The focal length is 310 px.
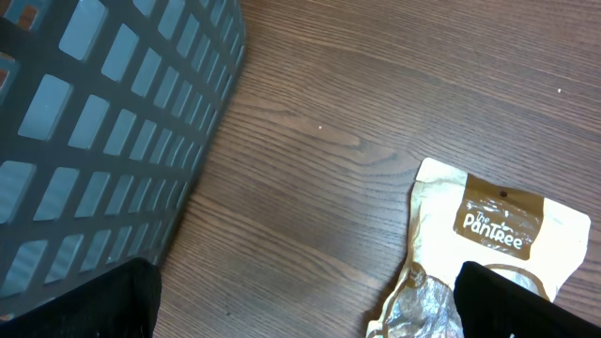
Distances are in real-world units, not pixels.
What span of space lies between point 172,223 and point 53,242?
137 mm

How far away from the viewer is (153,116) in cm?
19.2

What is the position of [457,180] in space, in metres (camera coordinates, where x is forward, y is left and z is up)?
(0.291, -0.150, -0.010)

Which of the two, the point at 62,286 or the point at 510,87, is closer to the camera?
the point at 62,286

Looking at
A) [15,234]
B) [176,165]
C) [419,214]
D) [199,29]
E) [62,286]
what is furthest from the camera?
[419,214]

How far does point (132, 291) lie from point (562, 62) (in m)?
0.405

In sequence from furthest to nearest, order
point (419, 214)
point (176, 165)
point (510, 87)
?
point (510, 87) > point (419, 214) > point (176, 165)

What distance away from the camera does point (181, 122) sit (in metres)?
0.229

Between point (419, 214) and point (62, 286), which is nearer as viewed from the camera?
point (62, 286)

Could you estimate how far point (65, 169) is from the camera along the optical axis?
0.140 meters

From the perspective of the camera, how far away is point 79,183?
151 millimetres

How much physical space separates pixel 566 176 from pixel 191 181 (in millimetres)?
362

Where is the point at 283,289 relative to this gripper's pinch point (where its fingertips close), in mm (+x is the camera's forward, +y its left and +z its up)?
(212, 18, -87)

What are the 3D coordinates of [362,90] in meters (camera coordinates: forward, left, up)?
(0.323, -0.064, 0.084)

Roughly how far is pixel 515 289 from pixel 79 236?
19.5 cm

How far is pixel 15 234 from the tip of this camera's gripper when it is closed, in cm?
12.4

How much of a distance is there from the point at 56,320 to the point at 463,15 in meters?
0.393

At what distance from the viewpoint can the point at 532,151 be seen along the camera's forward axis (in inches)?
11.68

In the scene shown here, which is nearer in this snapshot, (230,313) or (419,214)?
(419,214)

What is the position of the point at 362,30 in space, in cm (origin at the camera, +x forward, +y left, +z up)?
(33.1, -6.6, 15.2)

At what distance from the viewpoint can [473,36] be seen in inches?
12.50

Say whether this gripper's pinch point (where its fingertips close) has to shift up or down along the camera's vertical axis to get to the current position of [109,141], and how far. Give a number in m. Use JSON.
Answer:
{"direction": "up", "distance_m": 0.049}

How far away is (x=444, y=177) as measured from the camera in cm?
29.7

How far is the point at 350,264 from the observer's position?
0.994 ft

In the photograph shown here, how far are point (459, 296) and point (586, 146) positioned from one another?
30.8cm

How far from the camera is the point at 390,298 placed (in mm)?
278

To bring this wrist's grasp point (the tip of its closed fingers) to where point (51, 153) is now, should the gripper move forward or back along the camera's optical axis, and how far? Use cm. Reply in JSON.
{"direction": "forward", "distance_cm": 3.4}
